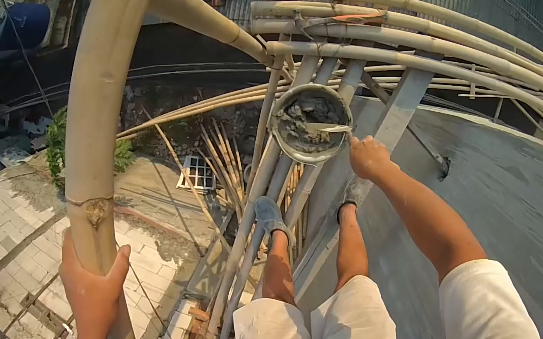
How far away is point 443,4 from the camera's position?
3306 mm

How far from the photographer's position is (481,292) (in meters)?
0.188

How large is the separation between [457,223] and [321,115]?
636 mm

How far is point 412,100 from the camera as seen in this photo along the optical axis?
951 mm

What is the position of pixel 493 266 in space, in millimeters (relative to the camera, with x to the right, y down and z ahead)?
(255, 106, 207)

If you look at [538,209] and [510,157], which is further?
[510,157]

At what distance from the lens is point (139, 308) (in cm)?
236.3

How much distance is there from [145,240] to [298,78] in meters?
3.466

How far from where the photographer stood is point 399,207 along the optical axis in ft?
1.274

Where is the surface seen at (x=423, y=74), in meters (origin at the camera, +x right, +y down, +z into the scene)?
(0.602, -0.412, 0.898)

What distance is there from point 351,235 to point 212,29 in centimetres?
79.0

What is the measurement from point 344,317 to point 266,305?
9.02 inches

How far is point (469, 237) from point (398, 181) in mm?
162

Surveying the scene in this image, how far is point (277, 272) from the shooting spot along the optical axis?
884 millimetres

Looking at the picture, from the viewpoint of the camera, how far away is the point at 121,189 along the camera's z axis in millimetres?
4462

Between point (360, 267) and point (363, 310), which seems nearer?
point (363, 310)

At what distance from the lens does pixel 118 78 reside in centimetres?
18.2

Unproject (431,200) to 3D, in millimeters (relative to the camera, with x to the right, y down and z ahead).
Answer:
(240, 41, 341)

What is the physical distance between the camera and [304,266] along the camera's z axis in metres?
1.268

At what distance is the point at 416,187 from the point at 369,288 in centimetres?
42.0
